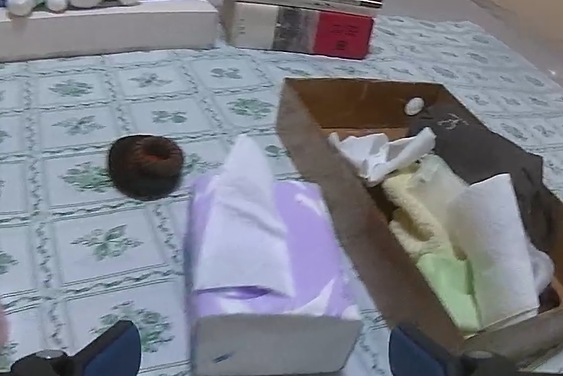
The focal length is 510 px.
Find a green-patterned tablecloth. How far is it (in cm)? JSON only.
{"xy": [23, 103], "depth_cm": 50.7}
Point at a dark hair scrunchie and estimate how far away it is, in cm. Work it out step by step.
Pixel: (146, 166)
Edges: (106, 168), (183, 168)
Size in pixels = 183 - 106 = 77 px
Actual size ~ 7.0 cm
Distance from the camera = focal length * actual size / size in pixels = 510 * 7.0 / 77 = 46.4 cm
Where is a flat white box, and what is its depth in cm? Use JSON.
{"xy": [91, 28], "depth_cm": 60.1}
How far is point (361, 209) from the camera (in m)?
0.384
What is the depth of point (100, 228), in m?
0.392
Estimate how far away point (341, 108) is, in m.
0.556
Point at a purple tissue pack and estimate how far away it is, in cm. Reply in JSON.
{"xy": [272, 266], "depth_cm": 29.2}
